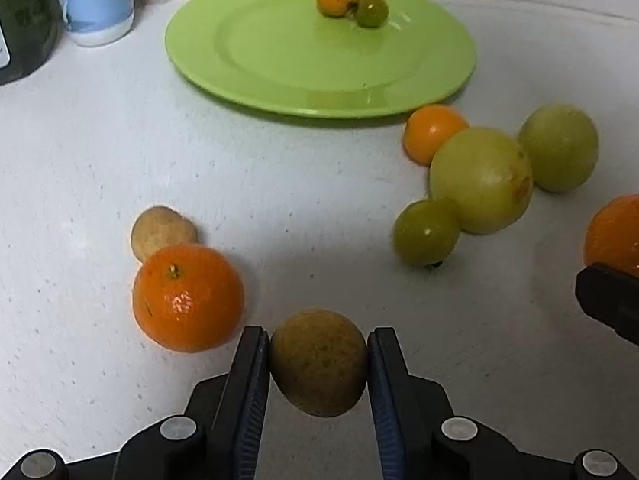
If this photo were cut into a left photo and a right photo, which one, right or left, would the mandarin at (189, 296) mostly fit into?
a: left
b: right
a
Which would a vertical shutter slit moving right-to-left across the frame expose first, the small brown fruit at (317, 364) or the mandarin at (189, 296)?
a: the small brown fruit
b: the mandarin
a
